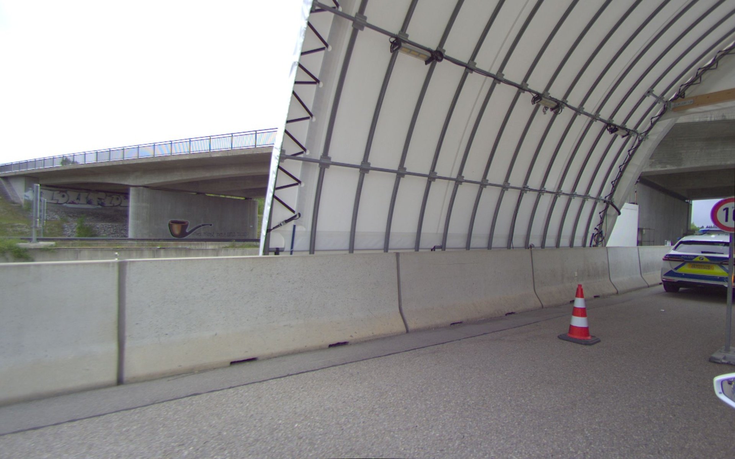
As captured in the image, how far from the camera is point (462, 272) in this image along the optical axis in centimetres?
649

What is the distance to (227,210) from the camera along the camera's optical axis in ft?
141

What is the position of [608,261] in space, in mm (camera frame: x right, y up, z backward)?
(6158, -729, -9761)

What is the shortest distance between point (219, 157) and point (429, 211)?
87.9 feet

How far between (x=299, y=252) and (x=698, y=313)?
767 cm

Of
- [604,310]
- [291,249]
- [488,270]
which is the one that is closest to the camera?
[291,249]

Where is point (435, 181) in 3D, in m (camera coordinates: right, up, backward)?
(1.18, 0.89, -6.83)

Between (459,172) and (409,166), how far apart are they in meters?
1.18

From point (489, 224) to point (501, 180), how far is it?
0.91 m

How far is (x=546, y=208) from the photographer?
914 centimetres

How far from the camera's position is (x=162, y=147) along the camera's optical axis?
32690 mm

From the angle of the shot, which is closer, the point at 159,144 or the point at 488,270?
the point at 488,270

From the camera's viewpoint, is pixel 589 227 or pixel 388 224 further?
pixel 589 227

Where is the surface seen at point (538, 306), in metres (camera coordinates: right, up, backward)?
(3.29, -1.39, -7.40)

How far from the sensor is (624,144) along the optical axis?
32.2ft

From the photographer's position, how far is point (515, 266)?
24.2 feet

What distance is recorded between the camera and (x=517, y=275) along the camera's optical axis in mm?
7369

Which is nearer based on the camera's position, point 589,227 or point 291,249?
point 291,249

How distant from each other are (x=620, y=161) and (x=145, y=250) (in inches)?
896

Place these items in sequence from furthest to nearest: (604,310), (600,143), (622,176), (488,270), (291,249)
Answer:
(622,176)
(600,143)
(604,310)
(488,270)
(291,249)

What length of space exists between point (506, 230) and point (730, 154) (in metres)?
15.2

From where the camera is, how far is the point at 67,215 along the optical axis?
48.0 metres

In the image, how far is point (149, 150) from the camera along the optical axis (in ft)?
111
